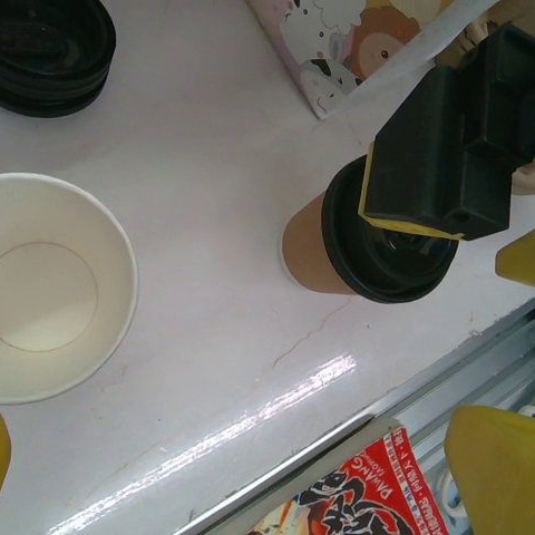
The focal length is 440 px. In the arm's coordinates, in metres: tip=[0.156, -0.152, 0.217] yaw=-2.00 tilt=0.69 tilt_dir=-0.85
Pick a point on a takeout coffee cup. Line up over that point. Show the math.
Takeout coffee cup: at (12, 283)
Where the gripper would land: (124, 373)
Gap right in the picture ≈ -0.067 m
Gap up in the picture ≈ 0.052 m
Picture right, in the arm's axes = (cos(yaw), sin(yaw)) = (cos(-2.00), sin(-2.00)) = (-0.416, -0.909)
Picture up, in the arm's axes = (-sin(yaw), cos(yaw)) = (0.909, -0.416)
Move = gap right × picture right + gap up × picture up = -0.067 × (-0.416, -0.909) + 0.052 × (0.909, -0.416) = (0.075, 0.039) m
Goal = tip + move = (0.156, -0.152) + (0.075, 0.039) = (0.231, -0.113) m
Length of the move = √(0.075² + 0.039²) = 0.085 m
Already lined up (within 0.02 m)? 0.085 ≥ 0.02, so no
